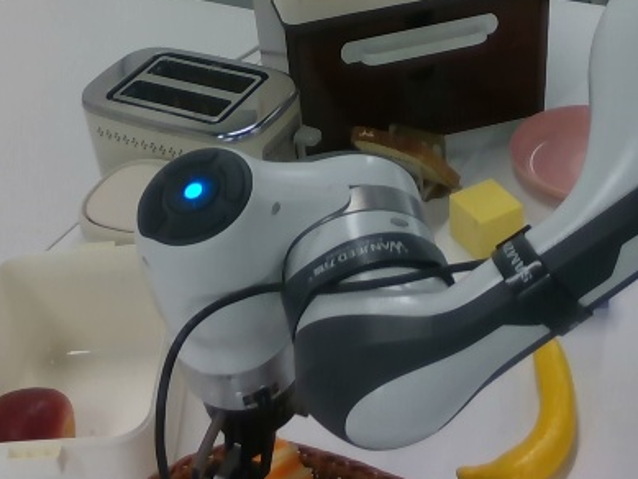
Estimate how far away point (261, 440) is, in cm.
73.2
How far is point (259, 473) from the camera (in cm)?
73.4
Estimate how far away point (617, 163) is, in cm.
50.5
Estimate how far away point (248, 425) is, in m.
0.69
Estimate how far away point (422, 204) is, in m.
0.61
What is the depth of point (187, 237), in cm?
54.4
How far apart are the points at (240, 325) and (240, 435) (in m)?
0.15
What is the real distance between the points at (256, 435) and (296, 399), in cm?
3.7
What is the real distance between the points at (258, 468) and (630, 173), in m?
0.39
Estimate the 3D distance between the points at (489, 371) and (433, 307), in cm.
4.7
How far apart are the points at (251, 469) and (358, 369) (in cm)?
26.9
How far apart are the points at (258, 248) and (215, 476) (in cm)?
22.9
